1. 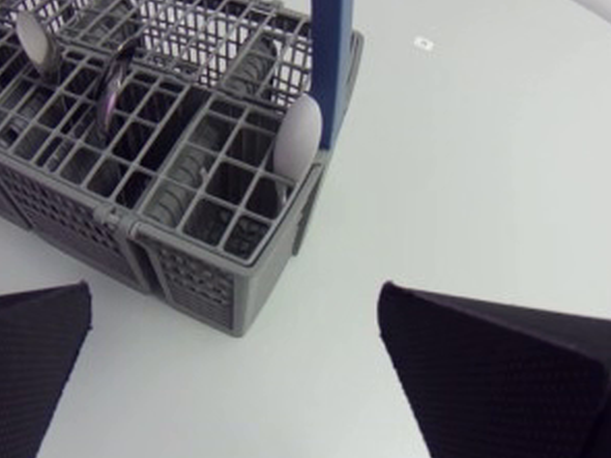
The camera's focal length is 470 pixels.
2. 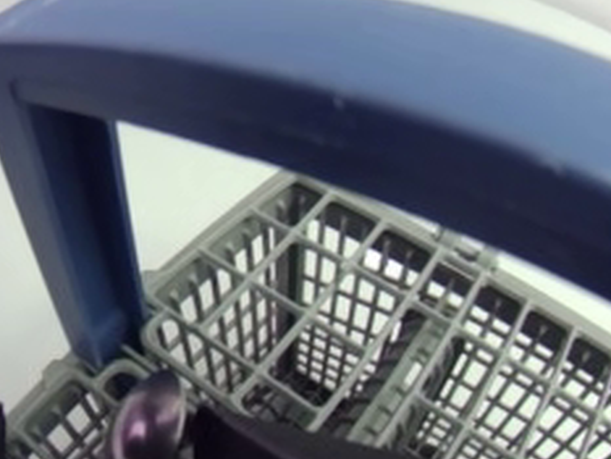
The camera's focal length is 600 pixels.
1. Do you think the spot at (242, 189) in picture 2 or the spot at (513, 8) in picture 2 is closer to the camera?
The spot at (242, 189) in picture 2.
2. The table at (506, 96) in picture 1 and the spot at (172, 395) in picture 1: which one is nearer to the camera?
The spot at (172, 395) in picture 1.
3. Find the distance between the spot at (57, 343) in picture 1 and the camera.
9.2 centimetres.
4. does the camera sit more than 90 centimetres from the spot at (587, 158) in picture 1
No.
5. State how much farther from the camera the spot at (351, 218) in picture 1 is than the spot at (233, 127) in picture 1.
12.5 centimetres.
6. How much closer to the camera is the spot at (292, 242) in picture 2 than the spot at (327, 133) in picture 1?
2.6 centimetres.
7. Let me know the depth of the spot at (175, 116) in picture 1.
19.9 centimetres.
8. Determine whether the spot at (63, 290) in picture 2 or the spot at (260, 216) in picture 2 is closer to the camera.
The spot at (63, 290) in picture 2.
